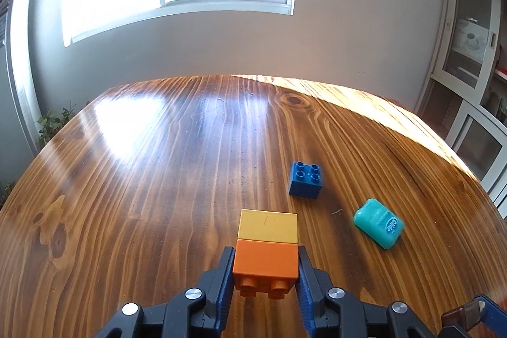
Towing the orange-yellow block at (264, 266) and the blue brick at (305, 179) away from the lens together, is the blue brick at (305, 179) the trailing one?

no

If a portrait-mode effect kept the foreground crisp and blurred the background, which of the orange-yellow block at (264, 266) or the blue brick at (305, 179) would end up blurrier?

the blue brick

If this photo were rotated 180 degrees, which would then sit nearer the bottom edge, the blue brick at (305, 179) or the orange-yellow block at (264, 266)?

the blue brick

